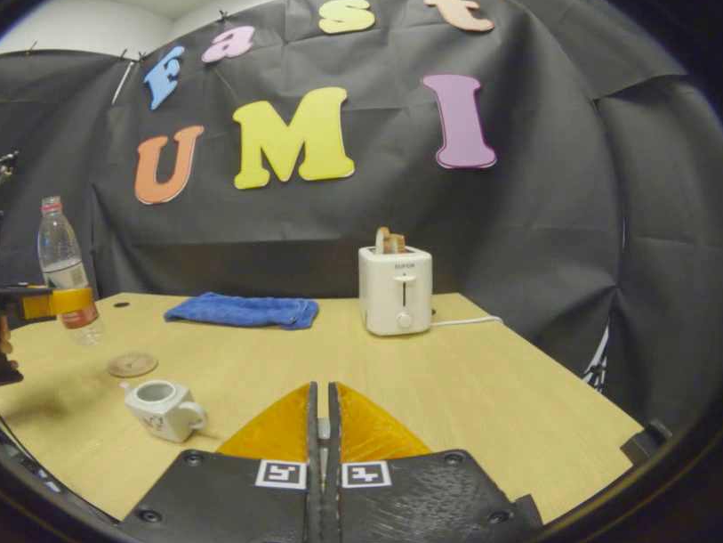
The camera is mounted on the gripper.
Query: Please estimate how far the surface at (148,317) lies from the surface at (425,78). [cm] A rough figure will do.
Result: Approximately 103 centimetres.
Query: Checking: how far is the surface at (419,312) from my camera right now, in cm? A rough figure will do.
Result: Approximately 52 centimetres.
Query: I'd like the distance from the camera to the surface at (224,333). [cm] A rough figure will do.
Result: Its depth is about 53 centimetres.
Query: How far is the surface at (398,88) from the surface at (324,78), in cm? A rough figure will do.
Result: Around 23 centimetres, point to point.
